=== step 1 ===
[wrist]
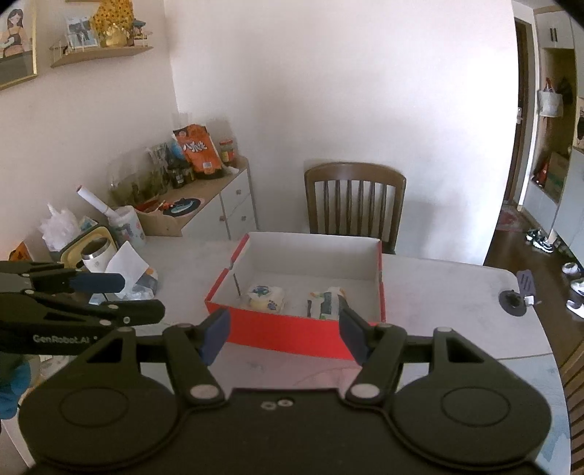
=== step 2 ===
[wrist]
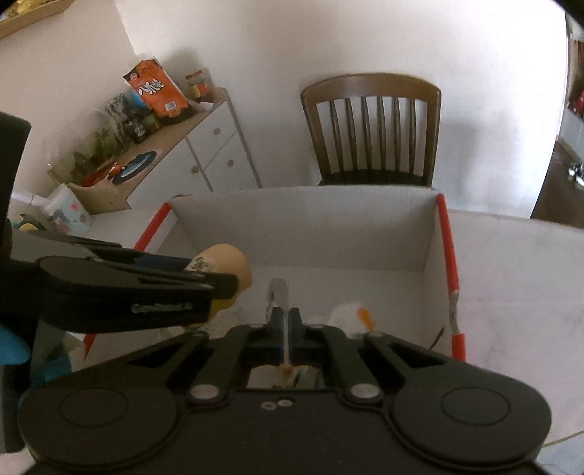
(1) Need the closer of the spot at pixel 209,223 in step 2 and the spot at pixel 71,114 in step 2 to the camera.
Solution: The spot at pixel 209,223 in step 2
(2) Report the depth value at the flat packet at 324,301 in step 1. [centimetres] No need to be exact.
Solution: 46cm
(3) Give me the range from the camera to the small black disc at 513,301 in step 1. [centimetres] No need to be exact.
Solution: 45cm
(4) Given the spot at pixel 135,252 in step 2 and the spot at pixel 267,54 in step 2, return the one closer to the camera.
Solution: The spot at pixel 135,252 in step 2
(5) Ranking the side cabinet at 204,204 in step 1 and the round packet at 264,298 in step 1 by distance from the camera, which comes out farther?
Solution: The side cabinet
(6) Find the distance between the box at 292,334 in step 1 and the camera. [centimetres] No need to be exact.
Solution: 41cm
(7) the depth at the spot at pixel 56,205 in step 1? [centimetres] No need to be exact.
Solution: 60cm
